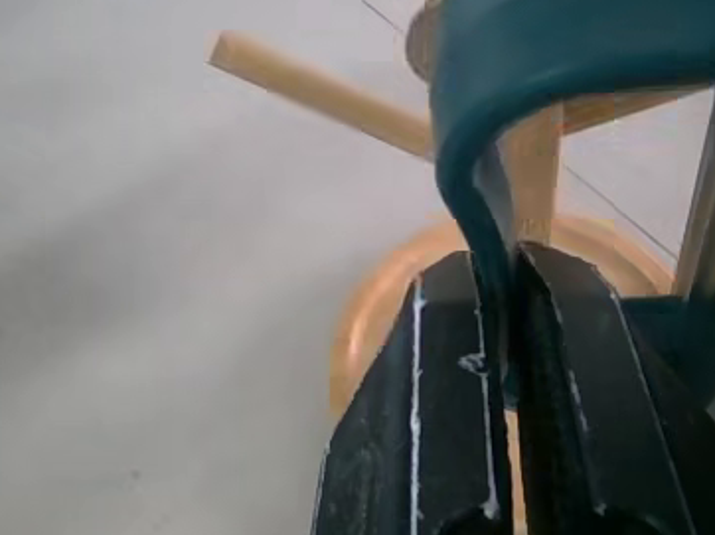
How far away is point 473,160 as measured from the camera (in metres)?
0.066

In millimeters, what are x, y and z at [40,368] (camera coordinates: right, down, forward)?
(-117, 37, 302)

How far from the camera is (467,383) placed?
6.8 centimetres

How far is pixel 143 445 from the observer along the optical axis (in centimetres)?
28.0

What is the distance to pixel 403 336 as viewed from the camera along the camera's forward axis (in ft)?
0.247

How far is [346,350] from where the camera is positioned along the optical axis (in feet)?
0.897

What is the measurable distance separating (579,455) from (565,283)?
21 mm

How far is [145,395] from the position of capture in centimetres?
28.9

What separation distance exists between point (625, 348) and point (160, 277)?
0.874 feet

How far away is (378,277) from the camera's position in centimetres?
28.4

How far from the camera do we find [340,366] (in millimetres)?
272

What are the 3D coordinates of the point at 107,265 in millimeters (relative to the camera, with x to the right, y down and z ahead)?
(-100, -1, 324)

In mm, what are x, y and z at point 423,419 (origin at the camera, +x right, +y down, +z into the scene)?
(6, 12, 65)

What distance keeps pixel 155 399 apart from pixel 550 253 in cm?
22.8

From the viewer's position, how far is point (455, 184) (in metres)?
0.069

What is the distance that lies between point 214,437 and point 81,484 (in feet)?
0.150

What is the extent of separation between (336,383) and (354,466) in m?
0.208
